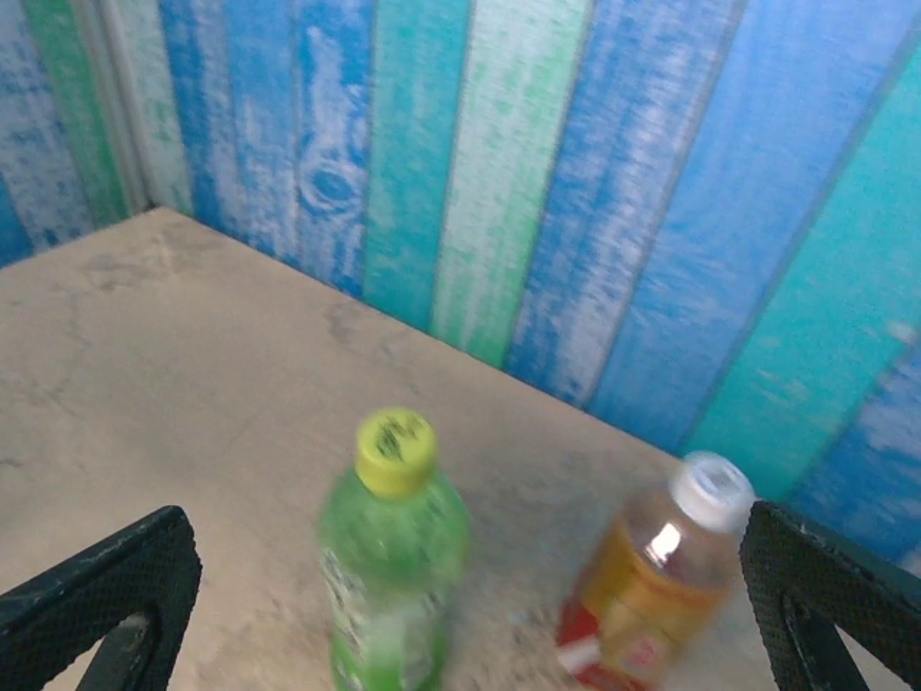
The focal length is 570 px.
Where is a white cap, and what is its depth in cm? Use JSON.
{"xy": [713, 488], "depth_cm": 25.5}
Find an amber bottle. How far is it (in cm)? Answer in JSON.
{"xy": [645, 593], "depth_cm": 27.8}
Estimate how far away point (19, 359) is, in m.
0.510
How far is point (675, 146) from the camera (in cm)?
40.5
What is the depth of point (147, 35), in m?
0.634
